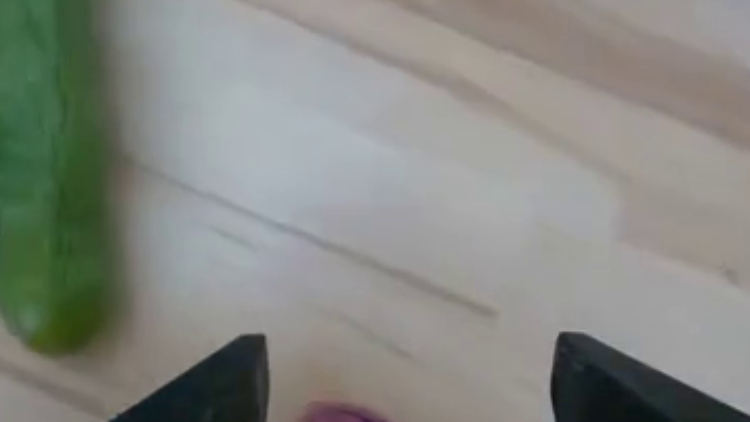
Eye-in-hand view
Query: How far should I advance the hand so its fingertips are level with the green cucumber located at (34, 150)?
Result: Moving straight along its axis, the tool tip reaches the level of the green cucumber located at (34, 150) after 7.5 centimeters.
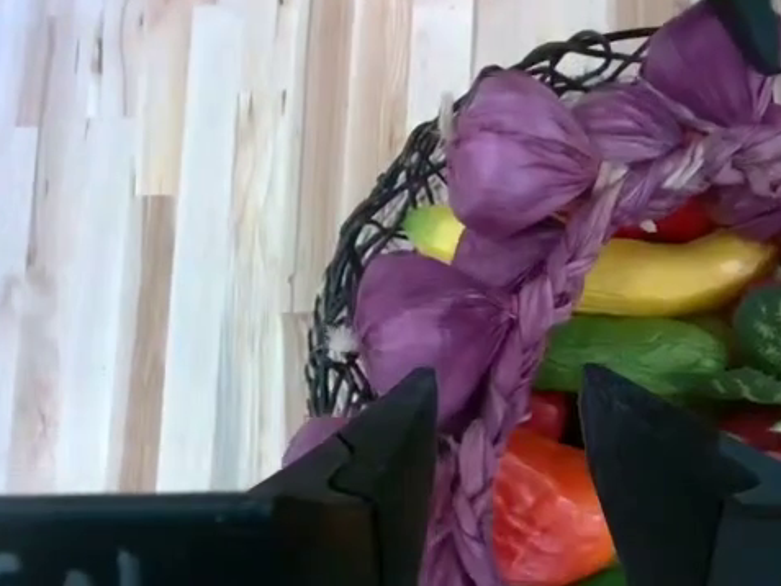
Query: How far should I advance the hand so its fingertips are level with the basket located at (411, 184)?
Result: Moving straight along its axis, the tool tip reaches the level of the basket located at (411, 184) after 16.7 centimeters.
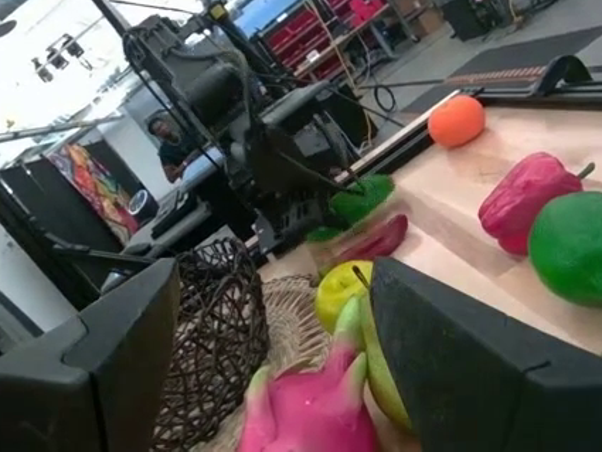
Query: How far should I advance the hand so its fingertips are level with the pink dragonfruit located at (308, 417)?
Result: Moving straight along its axis, the tool tip reaches the level of the pink dragonfruit located at (308, 417) after 12.5 centimeters.
